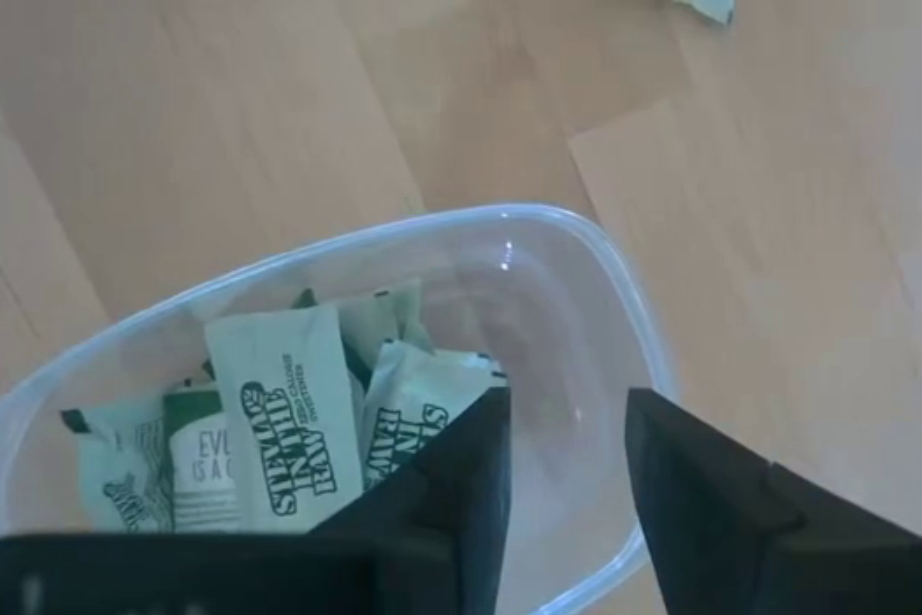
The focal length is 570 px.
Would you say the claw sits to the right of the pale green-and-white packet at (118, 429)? Yes
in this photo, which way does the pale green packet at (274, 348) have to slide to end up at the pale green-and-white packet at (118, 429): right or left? left
